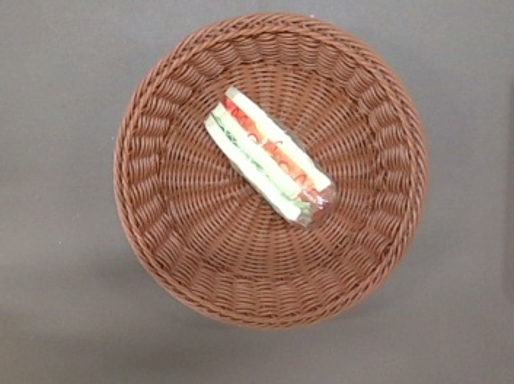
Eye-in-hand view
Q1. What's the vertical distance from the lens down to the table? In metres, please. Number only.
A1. 0.586

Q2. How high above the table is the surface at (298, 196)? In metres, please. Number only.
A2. 0.129

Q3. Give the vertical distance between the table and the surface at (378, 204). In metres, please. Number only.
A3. 0.021

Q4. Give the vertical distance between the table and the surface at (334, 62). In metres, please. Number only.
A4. 0.039

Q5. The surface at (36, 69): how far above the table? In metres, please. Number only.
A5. 0.000

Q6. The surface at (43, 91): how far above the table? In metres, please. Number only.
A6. 0.000

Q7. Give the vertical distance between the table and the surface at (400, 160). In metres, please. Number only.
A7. 0.046

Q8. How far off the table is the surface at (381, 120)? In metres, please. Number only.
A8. 0.033

